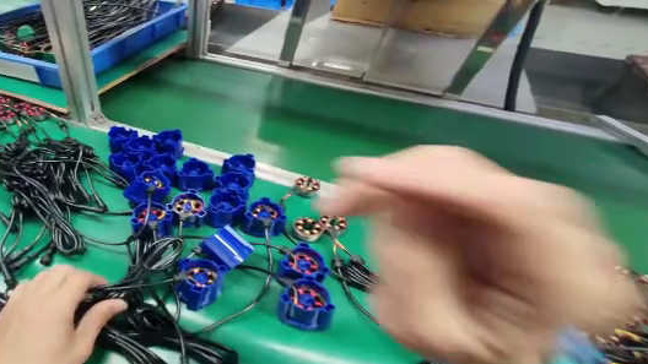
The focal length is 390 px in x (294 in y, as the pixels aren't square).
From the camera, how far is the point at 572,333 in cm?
22.0

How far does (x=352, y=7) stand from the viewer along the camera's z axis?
127.6 cm

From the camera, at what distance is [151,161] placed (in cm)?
50.8

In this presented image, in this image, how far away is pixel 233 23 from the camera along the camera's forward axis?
1.382 metres

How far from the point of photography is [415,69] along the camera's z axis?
1.076 metres

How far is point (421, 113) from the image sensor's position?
0.950 metres

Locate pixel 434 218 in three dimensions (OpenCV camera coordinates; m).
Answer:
(0.030, 0.013, 0.141)

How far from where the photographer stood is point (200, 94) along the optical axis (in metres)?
0.806

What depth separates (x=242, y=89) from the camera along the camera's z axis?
83.4 centimetres

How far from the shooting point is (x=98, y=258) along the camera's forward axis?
1.377 feet
